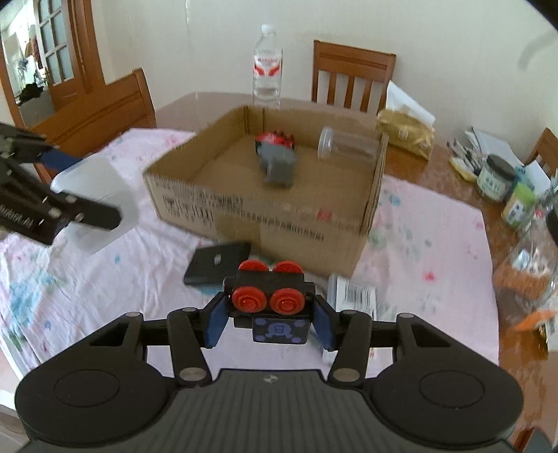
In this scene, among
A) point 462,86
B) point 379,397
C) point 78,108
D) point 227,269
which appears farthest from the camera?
point 462,86

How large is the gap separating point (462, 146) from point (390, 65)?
2.222 feet

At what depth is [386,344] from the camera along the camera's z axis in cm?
8.6

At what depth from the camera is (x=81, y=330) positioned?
0.709ft

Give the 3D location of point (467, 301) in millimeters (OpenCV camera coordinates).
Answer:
(235, 75, 237)

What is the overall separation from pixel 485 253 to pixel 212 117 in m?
0.610

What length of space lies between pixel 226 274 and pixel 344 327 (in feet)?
0.543

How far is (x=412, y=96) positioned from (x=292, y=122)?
1.001m

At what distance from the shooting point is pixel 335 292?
23.2 centimetres

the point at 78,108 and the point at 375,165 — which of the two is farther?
the point at 78,108

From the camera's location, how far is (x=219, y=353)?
215 mm

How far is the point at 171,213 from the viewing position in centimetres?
29.5

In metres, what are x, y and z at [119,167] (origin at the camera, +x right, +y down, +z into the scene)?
(-0.284, -0.134, 0.417)

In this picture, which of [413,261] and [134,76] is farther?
[134,76]

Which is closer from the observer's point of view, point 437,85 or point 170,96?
point 437,85

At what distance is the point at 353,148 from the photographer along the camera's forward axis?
0.360 meters

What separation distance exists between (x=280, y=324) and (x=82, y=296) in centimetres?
26.1

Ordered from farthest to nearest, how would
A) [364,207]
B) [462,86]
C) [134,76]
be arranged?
[462,86] > [134,76] > [364,207]

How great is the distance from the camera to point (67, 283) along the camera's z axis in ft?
0.829

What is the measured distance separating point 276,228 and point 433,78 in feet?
4.067

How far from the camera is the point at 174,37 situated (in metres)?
1.125

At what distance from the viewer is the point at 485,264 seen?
0.888 feet

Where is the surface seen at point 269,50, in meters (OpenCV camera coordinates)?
(-0.003, -0.383, 0.427)
